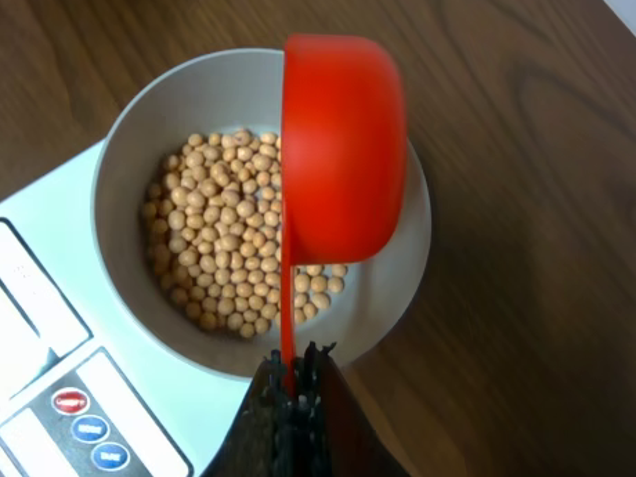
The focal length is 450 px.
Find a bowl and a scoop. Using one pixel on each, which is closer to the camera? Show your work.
Bowl: at (214, 96), depth ≈ 17.6 cm
Scoop: at (344, 123), depth ≈ 9.9 cm
Comparison: 9.9 < 17.6
Closer: scoop
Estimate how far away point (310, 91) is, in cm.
10.0
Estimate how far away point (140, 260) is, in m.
0.17
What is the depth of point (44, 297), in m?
0.20
